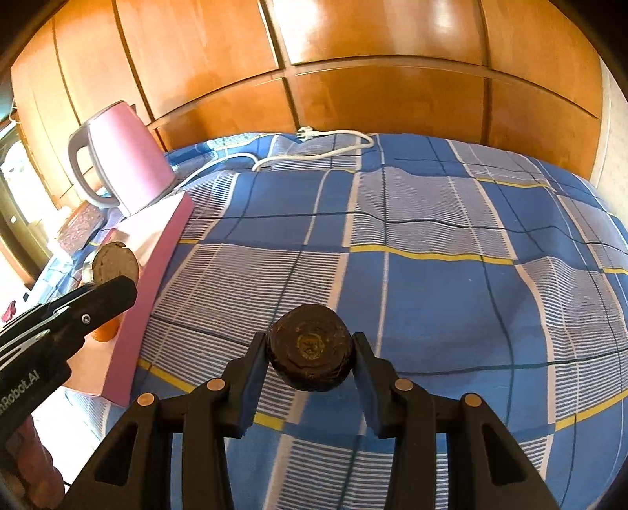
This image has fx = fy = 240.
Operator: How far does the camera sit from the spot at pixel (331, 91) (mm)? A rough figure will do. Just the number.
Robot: 351
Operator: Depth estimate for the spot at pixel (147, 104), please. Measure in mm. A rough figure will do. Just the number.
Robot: 398
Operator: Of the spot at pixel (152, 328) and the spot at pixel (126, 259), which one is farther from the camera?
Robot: spot at pixel (152, 328)
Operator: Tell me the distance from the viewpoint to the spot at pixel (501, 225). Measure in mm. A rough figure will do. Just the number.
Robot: 191
